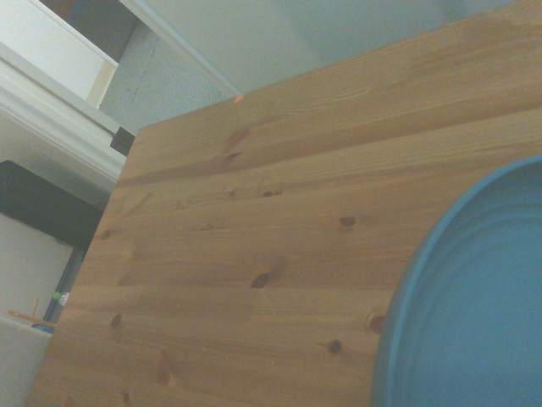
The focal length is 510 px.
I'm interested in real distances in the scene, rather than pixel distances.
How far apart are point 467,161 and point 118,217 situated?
67.3 centimetres

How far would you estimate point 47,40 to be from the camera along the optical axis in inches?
124.85

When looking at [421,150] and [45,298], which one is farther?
[45,298]

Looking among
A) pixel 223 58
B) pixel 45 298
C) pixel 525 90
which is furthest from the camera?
pixel 45 298

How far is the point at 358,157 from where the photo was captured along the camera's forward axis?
0.660 metres

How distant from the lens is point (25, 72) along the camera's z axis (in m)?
1.960

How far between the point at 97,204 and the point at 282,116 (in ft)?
6.349

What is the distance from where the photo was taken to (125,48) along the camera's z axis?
3.746 metres

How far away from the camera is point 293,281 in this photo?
2.070 feet

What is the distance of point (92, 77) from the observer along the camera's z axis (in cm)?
343.1

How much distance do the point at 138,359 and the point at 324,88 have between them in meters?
0.484

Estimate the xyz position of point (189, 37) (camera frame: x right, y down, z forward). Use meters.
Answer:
(-0.204, -0.408, 1.275)

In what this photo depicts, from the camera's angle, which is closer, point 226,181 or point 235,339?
point 235,339

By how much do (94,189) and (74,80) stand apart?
1243 mm

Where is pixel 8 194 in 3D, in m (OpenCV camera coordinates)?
(-1.065, -0.034, 2.093)

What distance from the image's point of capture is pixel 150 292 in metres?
0.811

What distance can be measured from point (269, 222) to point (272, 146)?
0.456ft

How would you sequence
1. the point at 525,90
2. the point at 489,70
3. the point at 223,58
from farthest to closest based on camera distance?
1. the point at 223,58
2. the point at 489,70
3. the point at 525,90

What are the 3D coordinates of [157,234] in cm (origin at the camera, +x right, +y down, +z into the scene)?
(-19.6, 5.4, 87.9)

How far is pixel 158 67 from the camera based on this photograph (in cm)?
320.6

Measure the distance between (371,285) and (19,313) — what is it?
2010mm

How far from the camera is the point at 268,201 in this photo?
733 millimetres
